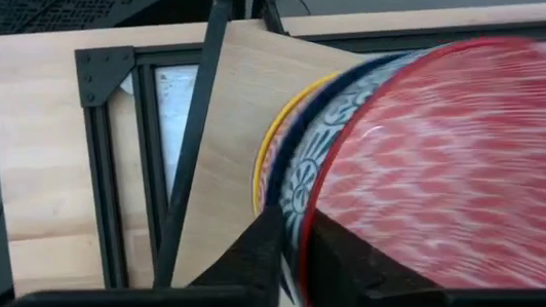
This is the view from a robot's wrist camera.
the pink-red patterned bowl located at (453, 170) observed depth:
13.5 centimeters.
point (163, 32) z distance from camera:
37.1 centimeters.
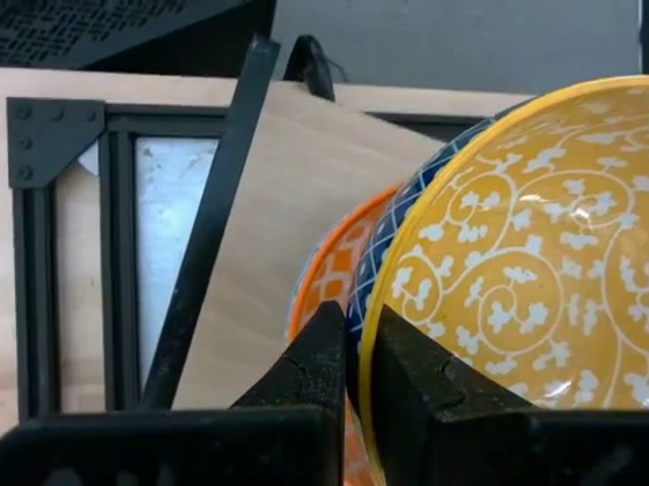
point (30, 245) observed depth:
29.5 centimeters.
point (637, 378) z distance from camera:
13.6 centimeters.
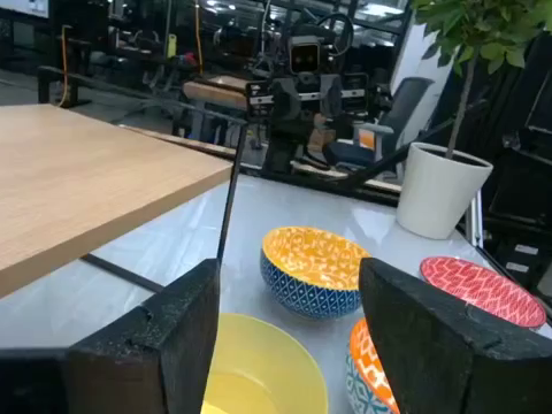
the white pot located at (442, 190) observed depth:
64.6 centimeters.
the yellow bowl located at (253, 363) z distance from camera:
29.0 centimeters.
